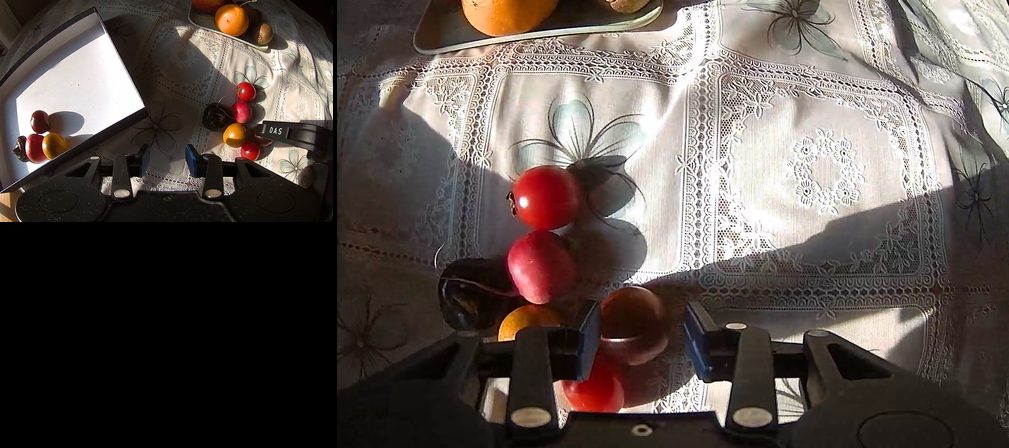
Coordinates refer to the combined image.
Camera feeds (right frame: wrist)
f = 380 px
closest between the brownish-red fruit at 633,325 and the red plum at 542,266: brownish-red fruit
true width of the red tomato at 546,197 (cm): 3.4
distance from the dark fruit at 469,298 to the pale tray at 539,34 (cm): 16.4
